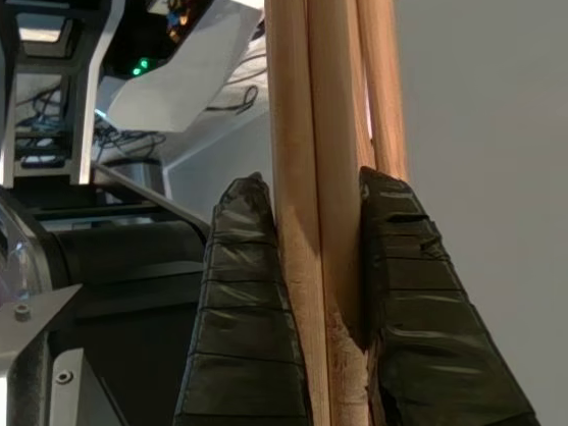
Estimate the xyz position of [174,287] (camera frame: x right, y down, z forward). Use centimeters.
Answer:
(-7.8, 5.3, 46.6)

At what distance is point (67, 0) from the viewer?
26.35 inches

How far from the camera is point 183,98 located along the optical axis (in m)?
0.87

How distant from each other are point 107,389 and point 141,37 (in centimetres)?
49.3

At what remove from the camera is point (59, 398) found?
412mm

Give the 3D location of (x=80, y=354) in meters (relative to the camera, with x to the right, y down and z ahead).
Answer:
(-0.126, 0.087, 0.402)

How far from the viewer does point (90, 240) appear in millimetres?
517

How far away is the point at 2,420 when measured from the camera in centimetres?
39.1

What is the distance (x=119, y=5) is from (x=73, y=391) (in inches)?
16.93

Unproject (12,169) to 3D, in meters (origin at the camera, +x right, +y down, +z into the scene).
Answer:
(-0.296, -0.047, 0.711)

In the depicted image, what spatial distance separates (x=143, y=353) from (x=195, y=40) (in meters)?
0.45

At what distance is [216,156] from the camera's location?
159.5 centimetres

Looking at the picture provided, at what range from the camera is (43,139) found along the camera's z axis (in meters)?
0.75

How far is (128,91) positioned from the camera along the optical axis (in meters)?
0.81

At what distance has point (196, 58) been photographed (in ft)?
2.60
